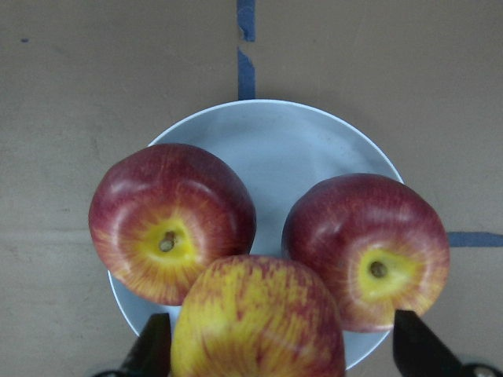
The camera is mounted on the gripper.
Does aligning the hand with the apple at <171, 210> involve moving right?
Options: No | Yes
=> No
